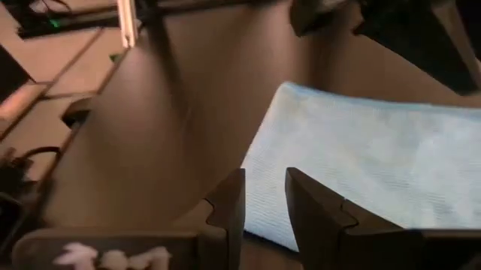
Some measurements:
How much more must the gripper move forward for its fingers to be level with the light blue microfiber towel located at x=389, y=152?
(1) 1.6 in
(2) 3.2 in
(2)
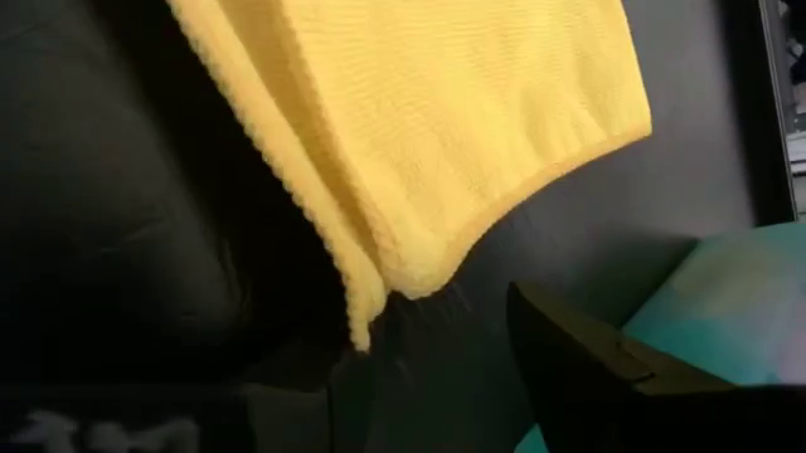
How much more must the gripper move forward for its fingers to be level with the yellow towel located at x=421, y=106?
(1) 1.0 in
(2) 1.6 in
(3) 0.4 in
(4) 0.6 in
(1)
